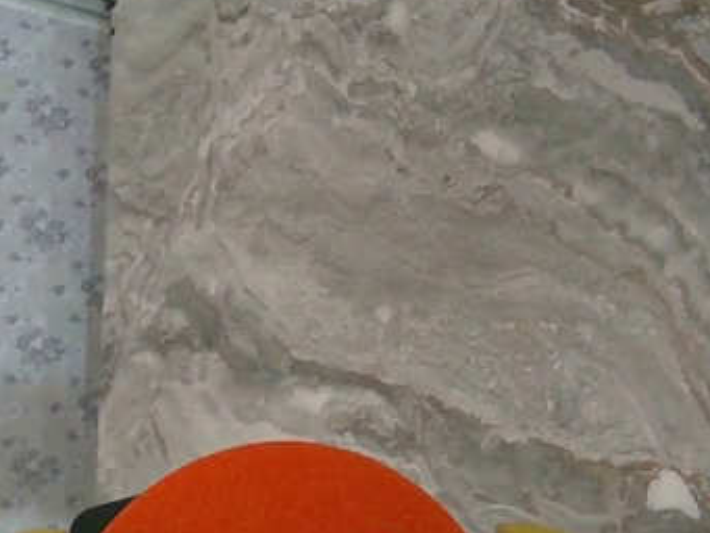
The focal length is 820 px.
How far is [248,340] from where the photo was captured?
559 mm

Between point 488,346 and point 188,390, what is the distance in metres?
0.282

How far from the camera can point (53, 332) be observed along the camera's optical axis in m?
0.773

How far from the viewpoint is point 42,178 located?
0.776 m

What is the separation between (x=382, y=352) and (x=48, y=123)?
491 millimetres

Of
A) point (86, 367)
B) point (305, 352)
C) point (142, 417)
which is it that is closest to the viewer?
point (305, 352)

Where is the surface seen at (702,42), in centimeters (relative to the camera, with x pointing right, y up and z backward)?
(14.1, 9.1, -34.6)

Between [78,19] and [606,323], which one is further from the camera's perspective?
[78,19]

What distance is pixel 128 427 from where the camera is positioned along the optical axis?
2.223 feet

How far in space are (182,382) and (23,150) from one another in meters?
0.313

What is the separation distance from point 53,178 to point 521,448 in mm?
570

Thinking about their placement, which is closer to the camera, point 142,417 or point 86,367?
point 142,417

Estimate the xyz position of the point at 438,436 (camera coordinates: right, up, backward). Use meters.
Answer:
(0.043, -0.089, -0.433)

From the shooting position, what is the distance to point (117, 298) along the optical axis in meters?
0.706

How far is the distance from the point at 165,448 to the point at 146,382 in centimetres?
6.0

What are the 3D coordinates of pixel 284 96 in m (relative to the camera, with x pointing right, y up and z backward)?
(-0.048, 0.114, -0.547)

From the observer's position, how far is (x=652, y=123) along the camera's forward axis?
14.15 inches

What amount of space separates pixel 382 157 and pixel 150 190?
274 mm

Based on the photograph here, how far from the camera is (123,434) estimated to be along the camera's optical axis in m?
0.683

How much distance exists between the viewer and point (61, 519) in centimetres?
76.4

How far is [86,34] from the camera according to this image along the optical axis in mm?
819

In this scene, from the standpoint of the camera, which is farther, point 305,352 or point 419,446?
point 305,352

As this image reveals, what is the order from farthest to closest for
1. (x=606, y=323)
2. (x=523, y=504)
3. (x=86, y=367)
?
(x=86, y=367) > (x=523, y=504) > (x=606, y=323)
